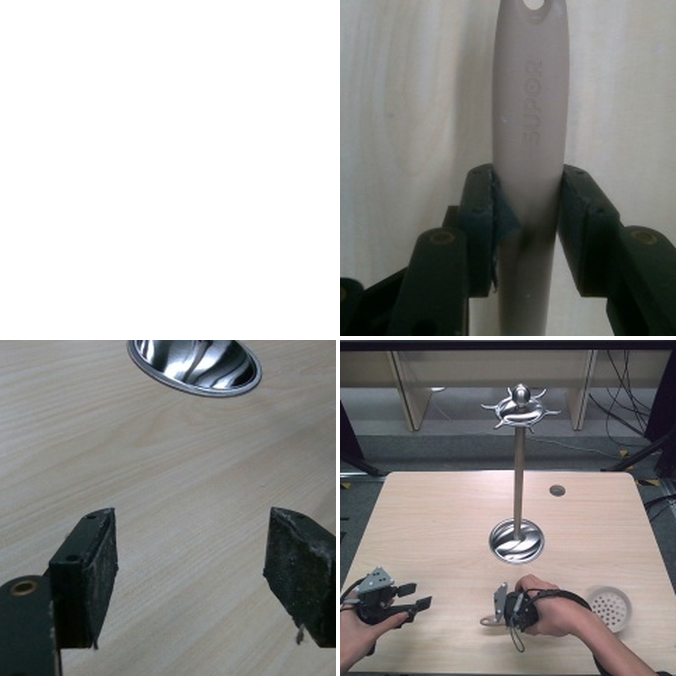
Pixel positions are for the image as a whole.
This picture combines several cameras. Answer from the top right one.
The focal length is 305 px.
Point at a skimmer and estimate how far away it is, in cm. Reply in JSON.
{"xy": [531, 126], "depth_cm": 8.3}
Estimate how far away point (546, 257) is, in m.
0.09
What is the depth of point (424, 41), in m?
0.12
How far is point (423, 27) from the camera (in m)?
0.12
